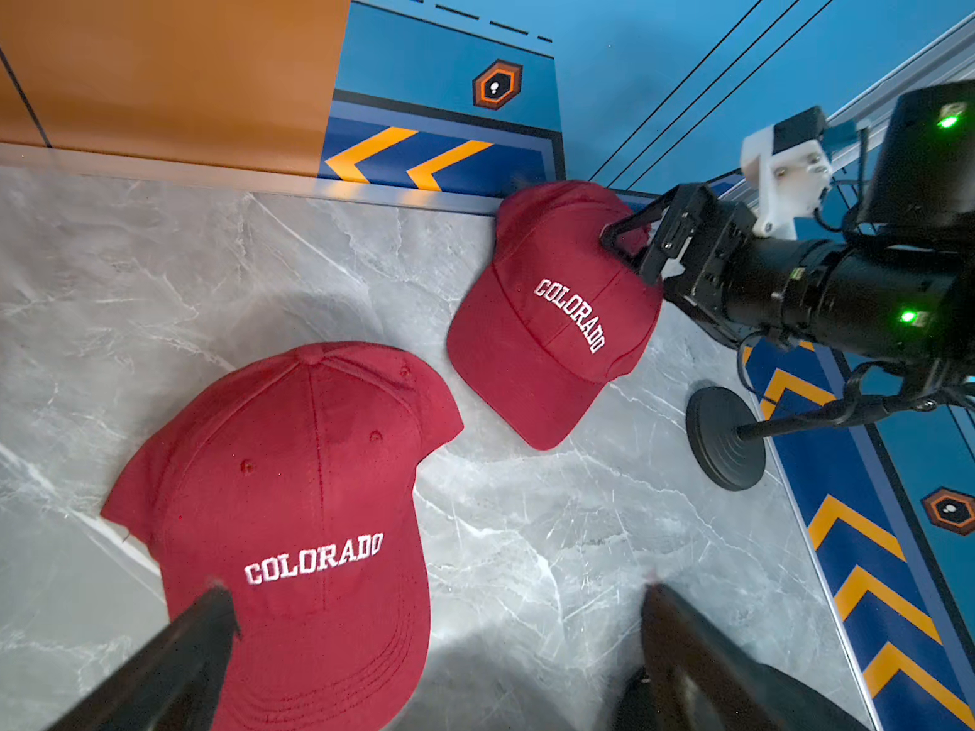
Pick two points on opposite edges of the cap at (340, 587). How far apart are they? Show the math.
True size ~ 22.1 cm
Edges: (237, 371), (399, 709)
Size in the image = sqrt((399 - 237)**2 + (709 - 371)**2) = 375 px
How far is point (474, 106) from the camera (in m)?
0.379
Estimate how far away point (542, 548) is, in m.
0.371
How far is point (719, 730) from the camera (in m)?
0.080
